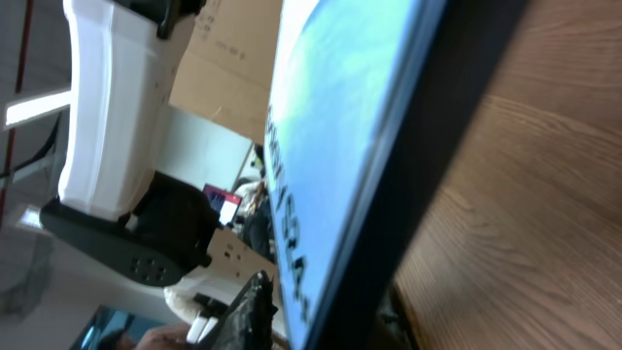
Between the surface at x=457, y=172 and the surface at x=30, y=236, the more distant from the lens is the surface at x=30, y=236.
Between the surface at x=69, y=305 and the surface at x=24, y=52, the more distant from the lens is the surface at x=69, y=305.
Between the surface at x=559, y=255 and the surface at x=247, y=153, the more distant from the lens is the surface at x=247, y=153.
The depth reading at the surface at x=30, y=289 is 12.3 feet.
